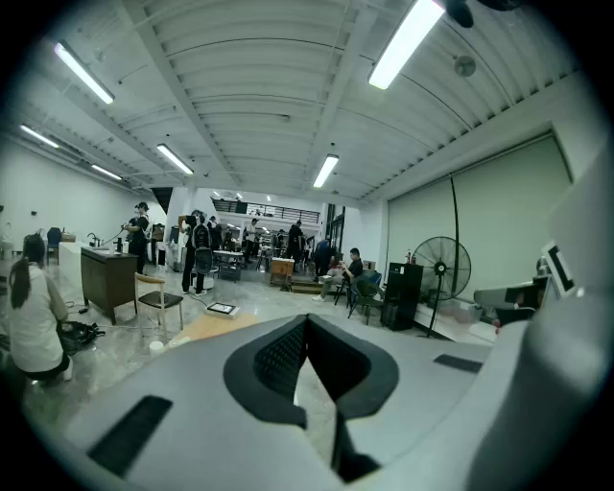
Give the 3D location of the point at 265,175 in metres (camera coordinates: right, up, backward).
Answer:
(-1.001, 1.720, -3.309)

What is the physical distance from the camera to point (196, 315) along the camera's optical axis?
159.2cm

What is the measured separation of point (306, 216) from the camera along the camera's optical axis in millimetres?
4814

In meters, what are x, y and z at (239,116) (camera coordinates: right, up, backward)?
(-0.963, 1.860, -1.581)

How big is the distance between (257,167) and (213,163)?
3.616ft

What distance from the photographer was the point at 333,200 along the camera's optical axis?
4.27m

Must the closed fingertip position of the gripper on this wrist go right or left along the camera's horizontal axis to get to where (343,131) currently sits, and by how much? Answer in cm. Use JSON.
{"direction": "right", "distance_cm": 56.4}

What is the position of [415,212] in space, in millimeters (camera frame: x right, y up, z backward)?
(2278, 668, -2550)

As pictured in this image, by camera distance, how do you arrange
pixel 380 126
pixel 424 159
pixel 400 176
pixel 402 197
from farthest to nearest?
pixel 402 197, pixel 400 176, pixel 424 159, pixel 380 126

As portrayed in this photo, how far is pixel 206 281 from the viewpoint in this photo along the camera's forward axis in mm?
2628

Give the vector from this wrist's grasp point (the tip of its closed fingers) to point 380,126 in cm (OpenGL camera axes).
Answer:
(103.5, 171.8, -145.2)

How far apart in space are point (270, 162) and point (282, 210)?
1963mm

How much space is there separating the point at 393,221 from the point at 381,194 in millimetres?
747

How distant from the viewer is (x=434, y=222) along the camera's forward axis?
82.95 inches

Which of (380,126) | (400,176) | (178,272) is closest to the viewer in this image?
(380,126)

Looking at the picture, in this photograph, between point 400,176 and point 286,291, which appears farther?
point 286,291

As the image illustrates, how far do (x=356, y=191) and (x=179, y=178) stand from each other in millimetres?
5273

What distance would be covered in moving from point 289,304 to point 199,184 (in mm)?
4316

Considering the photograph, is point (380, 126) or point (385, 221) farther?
point (385, 221)

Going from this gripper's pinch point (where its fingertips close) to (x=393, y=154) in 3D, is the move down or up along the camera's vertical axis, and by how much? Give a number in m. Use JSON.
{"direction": "up", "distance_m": 1.645}

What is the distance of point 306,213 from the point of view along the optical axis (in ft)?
15.87

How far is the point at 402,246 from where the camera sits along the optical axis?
9.431ft

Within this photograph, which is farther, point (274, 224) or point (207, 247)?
point (274, 224)

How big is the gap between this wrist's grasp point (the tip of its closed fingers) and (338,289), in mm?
3366

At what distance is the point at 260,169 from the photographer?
10.357 feet

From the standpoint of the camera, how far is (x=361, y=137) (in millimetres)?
1872

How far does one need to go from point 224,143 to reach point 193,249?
204.3 centimetres
